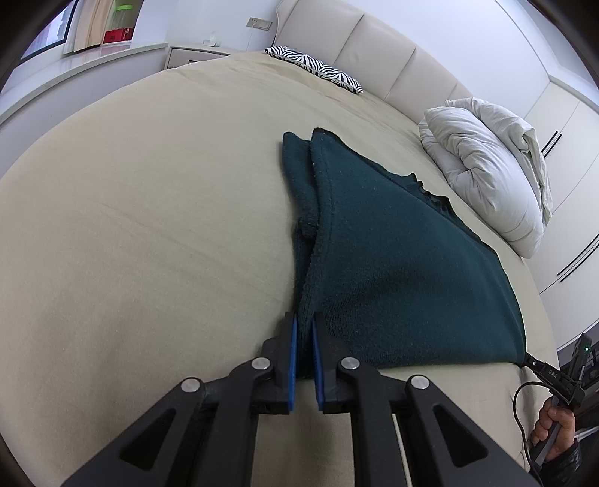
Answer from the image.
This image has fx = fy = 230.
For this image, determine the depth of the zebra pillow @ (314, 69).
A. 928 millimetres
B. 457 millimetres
A
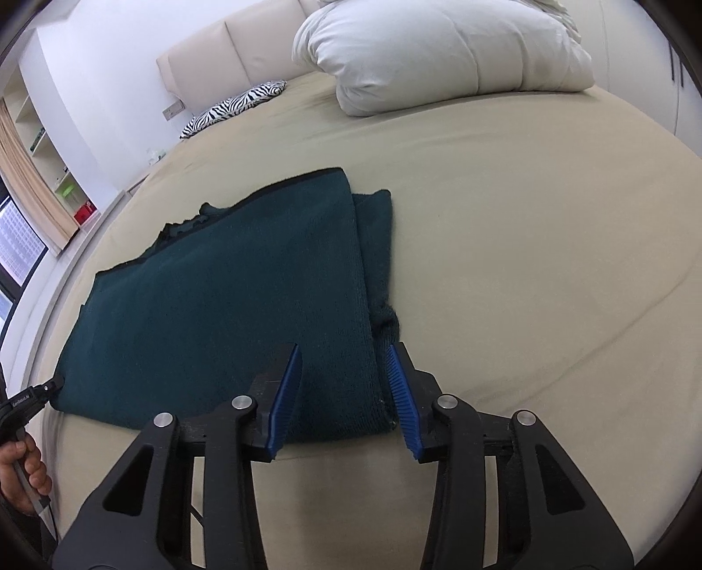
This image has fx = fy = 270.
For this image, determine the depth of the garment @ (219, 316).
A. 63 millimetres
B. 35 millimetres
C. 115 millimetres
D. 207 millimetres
D
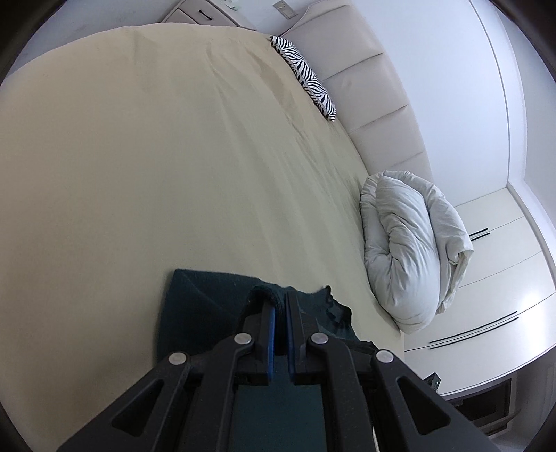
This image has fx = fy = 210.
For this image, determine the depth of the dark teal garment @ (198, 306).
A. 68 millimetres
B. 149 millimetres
B
